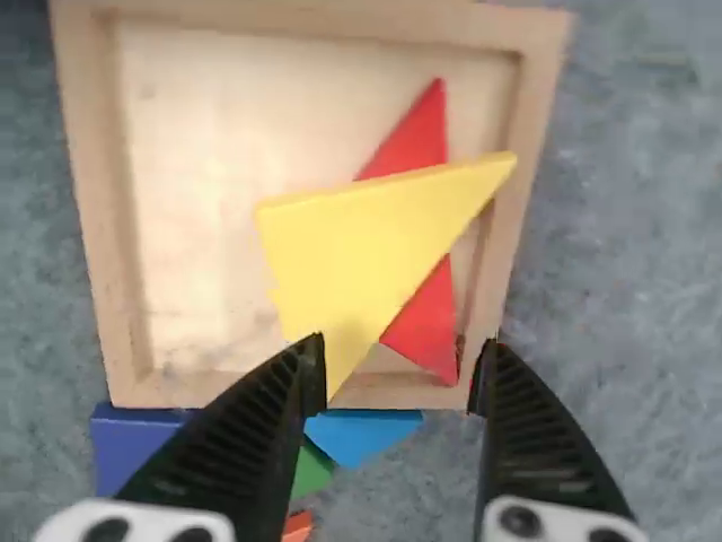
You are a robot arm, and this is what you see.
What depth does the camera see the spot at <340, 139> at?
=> 143mm
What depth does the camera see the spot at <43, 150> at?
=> 139mm
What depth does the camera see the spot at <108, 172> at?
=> 134mm
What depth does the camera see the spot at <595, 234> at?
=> 168mm
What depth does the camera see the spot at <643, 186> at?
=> 162mm
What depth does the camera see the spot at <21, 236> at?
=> 148mm
